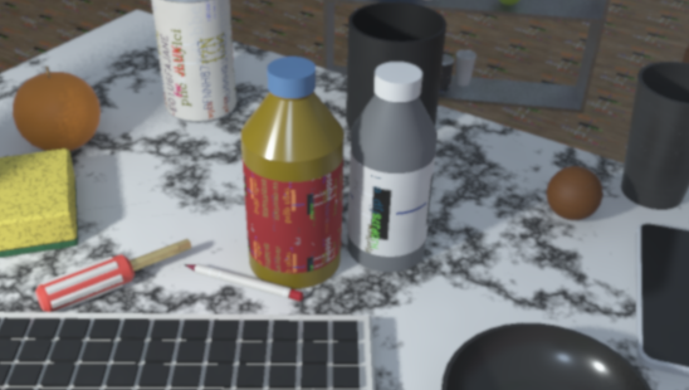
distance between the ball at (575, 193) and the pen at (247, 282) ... 0.25 m
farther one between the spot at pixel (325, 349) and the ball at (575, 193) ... the ball at (575, 193)
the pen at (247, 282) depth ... 0.55 m
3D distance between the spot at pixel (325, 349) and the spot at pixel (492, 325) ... 0.12 m
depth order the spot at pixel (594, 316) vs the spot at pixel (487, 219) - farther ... the spot at pixel (487, 219)
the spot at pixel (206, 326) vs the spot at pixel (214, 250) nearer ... the spot at pixel (206, 326)
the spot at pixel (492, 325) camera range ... 0.53 m
